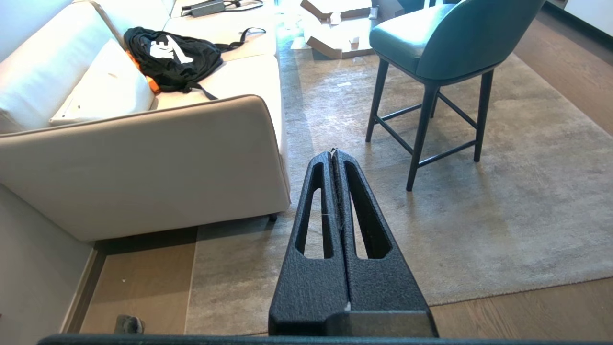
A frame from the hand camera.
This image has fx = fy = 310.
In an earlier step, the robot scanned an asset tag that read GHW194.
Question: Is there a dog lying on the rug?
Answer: No, there is not.

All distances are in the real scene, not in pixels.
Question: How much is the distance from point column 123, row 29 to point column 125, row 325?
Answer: Approximately 123 centimetres.

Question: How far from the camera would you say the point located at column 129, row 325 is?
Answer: Approximately 106 centimetres.

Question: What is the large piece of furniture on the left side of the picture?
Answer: It is a light-coloured sofa.

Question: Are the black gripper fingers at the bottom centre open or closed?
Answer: Closed

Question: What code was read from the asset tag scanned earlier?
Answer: The asset tag read GHW194.

